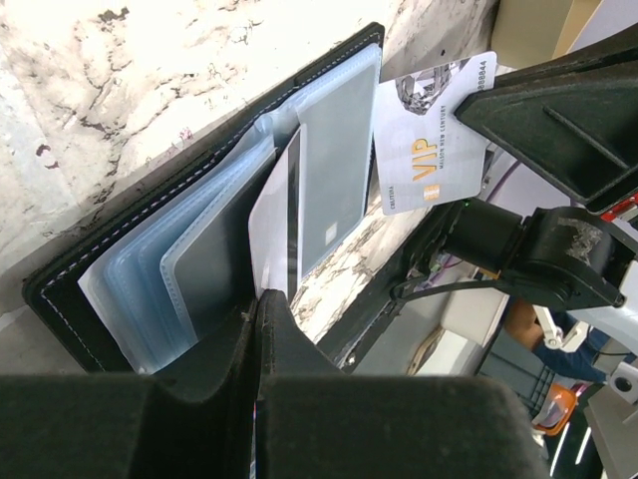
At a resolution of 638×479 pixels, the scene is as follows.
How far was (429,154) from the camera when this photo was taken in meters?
0.218

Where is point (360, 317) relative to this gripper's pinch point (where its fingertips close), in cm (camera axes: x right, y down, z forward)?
(5.3, 4.3, 20.7)

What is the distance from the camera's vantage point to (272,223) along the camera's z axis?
144mm

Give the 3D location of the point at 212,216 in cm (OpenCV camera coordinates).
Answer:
(-3.0, -0.7, 11.9)

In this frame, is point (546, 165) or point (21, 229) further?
point (546, 165)

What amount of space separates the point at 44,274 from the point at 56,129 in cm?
3.2

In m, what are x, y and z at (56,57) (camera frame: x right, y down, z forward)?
(-0.051, -0.035, 0.079)

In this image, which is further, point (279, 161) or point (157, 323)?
point (279, 161)

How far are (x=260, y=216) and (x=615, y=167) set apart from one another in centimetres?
17.4

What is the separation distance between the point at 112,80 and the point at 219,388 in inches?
2.73

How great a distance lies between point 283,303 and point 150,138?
0.190 ft

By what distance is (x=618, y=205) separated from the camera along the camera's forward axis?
0.215 metres

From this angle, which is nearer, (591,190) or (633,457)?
(591,190)

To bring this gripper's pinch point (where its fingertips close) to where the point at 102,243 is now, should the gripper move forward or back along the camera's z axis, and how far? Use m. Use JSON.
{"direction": "back", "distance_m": 0.051}

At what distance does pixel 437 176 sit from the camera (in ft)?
0.752

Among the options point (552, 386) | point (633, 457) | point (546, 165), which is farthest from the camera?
point (552, 386)

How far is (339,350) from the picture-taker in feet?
1.137

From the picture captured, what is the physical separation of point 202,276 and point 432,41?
18.1 cm

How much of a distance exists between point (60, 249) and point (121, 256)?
0.050 ft

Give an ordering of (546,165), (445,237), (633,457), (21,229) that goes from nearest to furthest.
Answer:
(21,229)
(546,165)
(445,237)
(633,457)

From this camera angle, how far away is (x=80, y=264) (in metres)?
0.094

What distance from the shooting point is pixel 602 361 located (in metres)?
0.818

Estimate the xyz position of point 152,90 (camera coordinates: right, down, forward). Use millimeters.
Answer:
(-40, -36, 100)

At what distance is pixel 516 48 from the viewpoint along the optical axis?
0.987 ft

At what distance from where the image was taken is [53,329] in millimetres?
93

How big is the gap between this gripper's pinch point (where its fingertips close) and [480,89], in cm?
13.4

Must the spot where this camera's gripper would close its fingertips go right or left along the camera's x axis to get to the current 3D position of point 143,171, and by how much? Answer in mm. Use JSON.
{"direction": "left", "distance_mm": 25}
